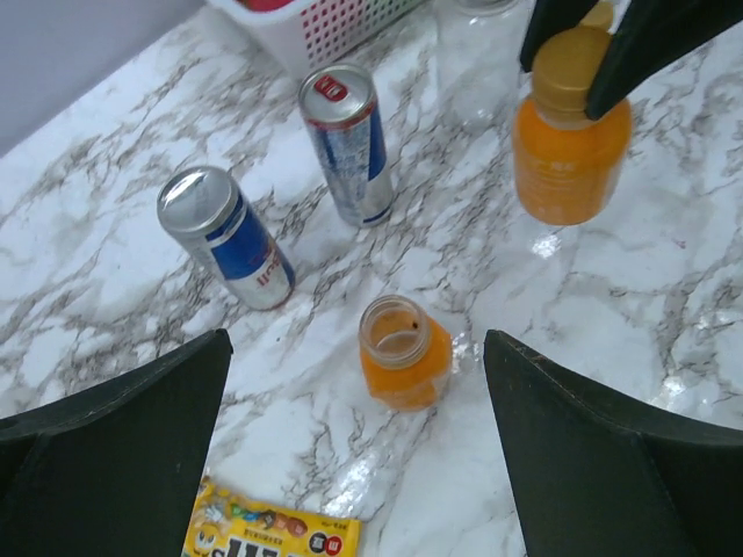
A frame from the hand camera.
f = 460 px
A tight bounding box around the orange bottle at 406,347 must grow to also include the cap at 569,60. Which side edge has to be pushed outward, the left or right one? Right
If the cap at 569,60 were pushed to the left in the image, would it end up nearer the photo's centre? Yes
